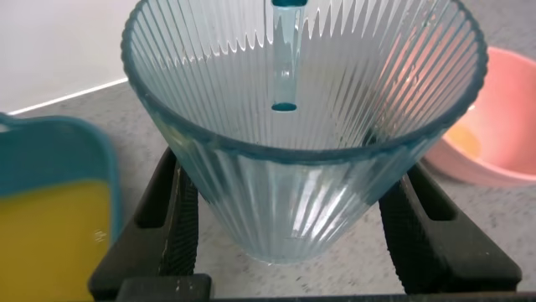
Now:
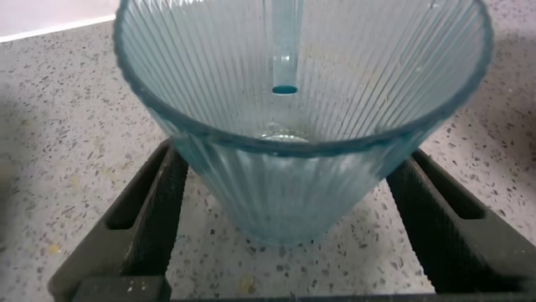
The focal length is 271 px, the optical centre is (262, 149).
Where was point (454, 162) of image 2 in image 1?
hidden
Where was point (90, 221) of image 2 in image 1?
hidden
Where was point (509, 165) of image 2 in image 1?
hidden
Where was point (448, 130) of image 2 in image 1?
hidden
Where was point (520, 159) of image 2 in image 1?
hidden
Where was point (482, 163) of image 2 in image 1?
hidden
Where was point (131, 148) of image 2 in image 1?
hidden
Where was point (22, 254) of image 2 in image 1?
hidden
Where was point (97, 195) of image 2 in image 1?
hidden
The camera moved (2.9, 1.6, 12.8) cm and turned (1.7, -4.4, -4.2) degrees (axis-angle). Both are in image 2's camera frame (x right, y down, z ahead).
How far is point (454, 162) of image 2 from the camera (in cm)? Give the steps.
Same point in image 1: hidden, so can't triangulate
Depth by eye ≈ 15.7 cm
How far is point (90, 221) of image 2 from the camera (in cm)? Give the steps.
Same point in image 1: hidden, so can't triangulate
Depth by eye ≈ 14.8 cm
